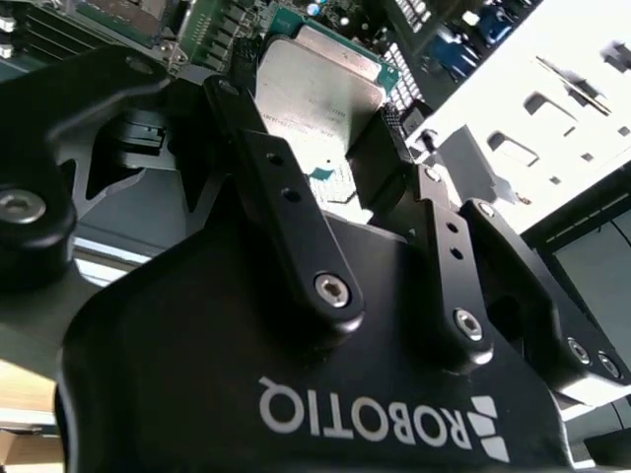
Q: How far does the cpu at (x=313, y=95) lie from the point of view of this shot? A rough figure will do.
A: It's 146 millimetres away.
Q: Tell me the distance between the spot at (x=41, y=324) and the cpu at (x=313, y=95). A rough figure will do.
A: They're about 116 millimetres apart.
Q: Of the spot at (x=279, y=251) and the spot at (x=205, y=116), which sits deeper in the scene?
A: I think the spot at (x=205, y=116).
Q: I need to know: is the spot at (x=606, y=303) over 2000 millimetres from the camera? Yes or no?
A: no
